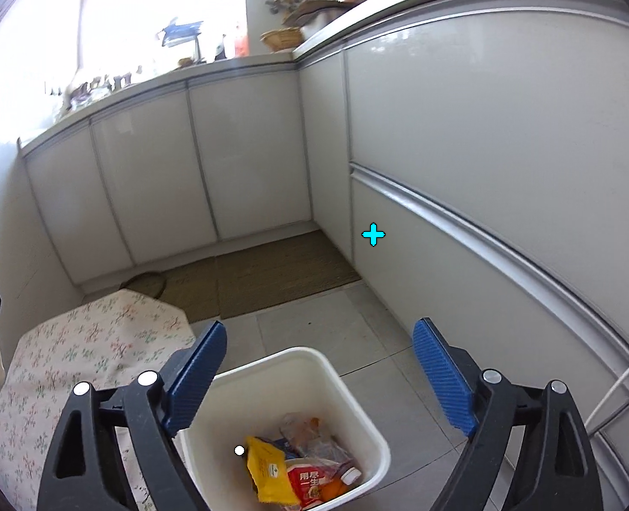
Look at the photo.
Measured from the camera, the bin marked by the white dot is 38.6 cm away.
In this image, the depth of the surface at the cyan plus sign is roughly 62.7 cm.
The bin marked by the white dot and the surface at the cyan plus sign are 56.2 cm apart.
